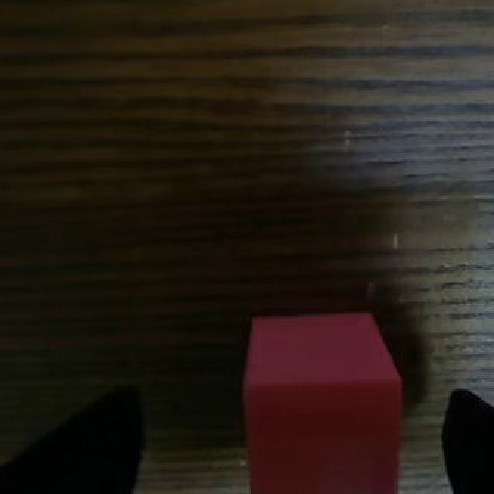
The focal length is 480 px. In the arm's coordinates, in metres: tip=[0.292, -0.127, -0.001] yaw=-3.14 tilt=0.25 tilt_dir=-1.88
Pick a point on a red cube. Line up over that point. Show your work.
Red cube: pixel (320, 403)
Where the gripper would land: (288, 418)
Gap right in the image ≈ 0.005 m
Gap up in the image ≈ 0.015 m
Image right, in the arm's axes = (cos(yaw), sin(yaw)) = (cos(-3.14), sin(-3.14)) = (-1.000, -0.002)
Image up, in the arm's axes = (-sin(yaw), cos(yaw)) = (0.002, -1.000)
Move = gap right × image right + gap up × image up = 0.005 × (-1.000, -0.002) + 0.015 × (0.002, -1.000) = (-0.005, -0.015) m
Target = tip + move = (0.292, -0.127) + (-0.005, -0.015) = (0.287, -0.142) m
Distance to move = √((-0.005)² + (-0.015)²) = 0.016 m
Lined up already (within 0.02 m)? 0.016 < 0.02, so yes
